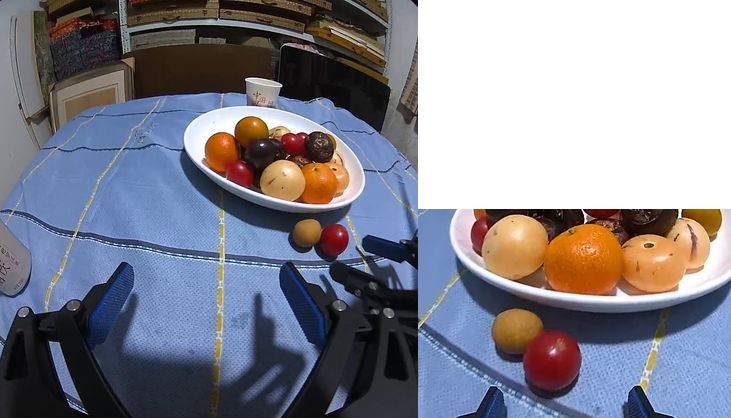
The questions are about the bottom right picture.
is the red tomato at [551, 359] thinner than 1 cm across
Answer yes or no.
no
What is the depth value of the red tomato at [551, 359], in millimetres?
122 mm
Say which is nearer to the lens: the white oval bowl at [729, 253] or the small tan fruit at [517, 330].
the small tan fruit
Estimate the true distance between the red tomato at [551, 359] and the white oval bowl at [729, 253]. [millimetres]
154 mm
